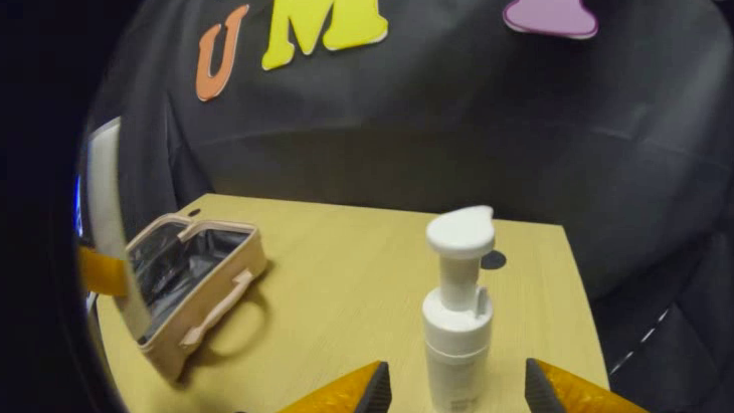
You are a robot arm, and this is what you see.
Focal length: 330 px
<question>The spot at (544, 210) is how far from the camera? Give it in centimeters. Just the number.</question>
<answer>61.2</answer>
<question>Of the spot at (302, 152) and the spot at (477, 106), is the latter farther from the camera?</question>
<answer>nope</answer>
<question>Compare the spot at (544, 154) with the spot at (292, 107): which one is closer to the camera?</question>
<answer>spot at (544, 154)</answer>
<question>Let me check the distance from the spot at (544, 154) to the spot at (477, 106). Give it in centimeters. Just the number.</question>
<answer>16.9</answer>
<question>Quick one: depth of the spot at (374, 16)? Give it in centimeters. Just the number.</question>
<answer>57.3</answer>
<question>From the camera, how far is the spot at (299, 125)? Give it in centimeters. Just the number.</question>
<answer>75.1</answer>
